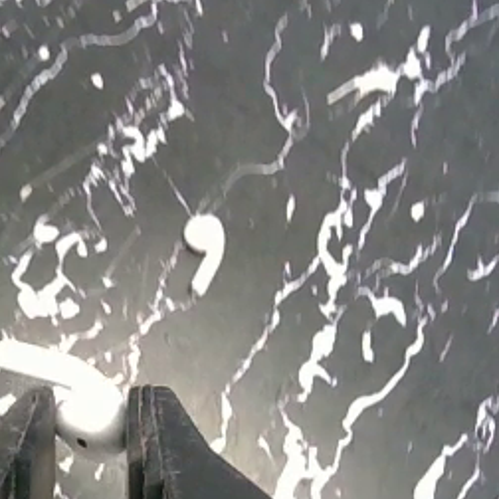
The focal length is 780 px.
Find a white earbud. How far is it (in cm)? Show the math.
Pixel: (202, 234)
Endpoints: (204, 214), (204, 292)
Size in pixels = 292 − 214 = 78 px
Physical size ≈ 3.3 cm
Distance from the camera = focal length × physical size / size in pixels = 780 × 3.3 / 78 = 33.0 cm
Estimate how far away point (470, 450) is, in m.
0.333
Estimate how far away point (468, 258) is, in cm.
35.0
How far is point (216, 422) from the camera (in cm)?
32.4
